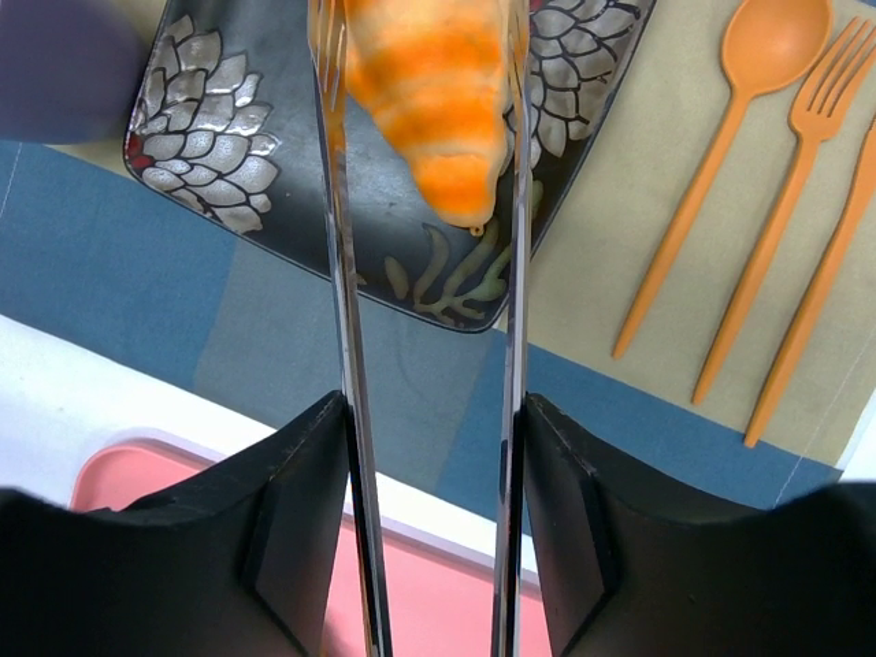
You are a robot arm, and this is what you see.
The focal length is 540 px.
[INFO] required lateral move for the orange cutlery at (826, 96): right
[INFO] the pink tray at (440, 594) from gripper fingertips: 19.0 centimeters
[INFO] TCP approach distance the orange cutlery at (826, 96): 15.2 centimeters
